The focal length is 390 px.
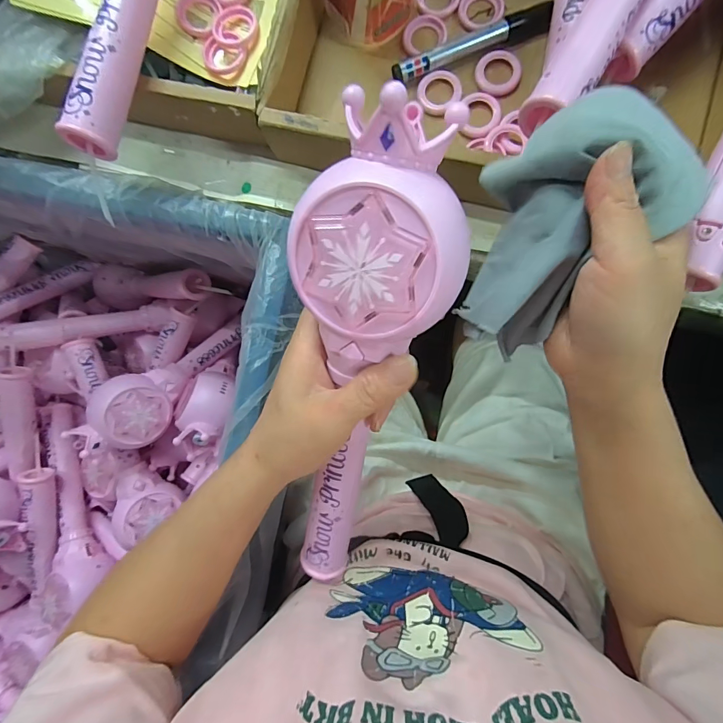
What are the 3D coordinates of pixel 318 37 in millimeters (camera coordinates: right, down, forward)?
(-38, -287, 348)

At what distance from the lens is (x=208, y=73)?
331 mm

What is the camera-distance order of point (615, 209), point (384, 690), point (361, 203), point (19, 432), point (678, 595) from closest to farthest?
point (361, 203) → point (615, 209) → point (384, 690) → point (678, 595) → point (19, 432)

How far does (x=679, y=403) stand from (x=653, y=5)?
40.7 centimetres

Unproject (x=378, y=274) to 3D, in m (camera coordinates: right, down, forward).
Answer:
(0.007, -0.037, 0.167)

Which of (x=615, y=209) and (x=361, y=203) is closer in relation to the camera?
(x=361, y=203)

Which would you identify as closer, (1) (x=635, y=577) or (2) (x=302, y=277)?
(2) (x=302, y=277)

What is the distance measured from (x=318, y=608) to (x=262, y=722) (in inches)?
3.15

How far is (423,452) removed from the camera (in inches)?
17.33

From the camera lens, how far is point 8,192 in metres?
0.350

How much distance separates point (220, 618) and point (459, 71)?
19.61 inches

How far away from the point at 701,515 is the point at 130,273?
2.239ft

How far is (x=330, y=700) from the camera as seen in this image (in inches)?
8.05

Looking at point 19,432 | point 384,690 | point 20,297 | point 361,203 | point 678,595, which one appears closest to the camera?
point 361,203

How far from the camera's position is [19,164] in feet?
1.068

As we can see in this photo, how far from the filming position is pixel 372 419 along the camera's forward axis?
229 millimetres

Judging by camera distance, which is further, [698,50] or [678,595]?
[698,50]

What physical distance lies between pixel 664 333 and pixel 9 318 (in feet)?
2.511

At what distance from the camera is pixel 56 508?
504mm

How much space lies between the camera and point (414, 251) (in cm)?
16.2

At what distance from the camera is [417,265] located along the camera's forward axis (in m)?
0.166

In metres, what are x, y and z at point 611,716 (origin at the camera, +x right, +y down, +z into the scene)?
(0.123, 0.174, 0.186)

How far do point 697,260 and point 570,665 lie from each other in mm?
247
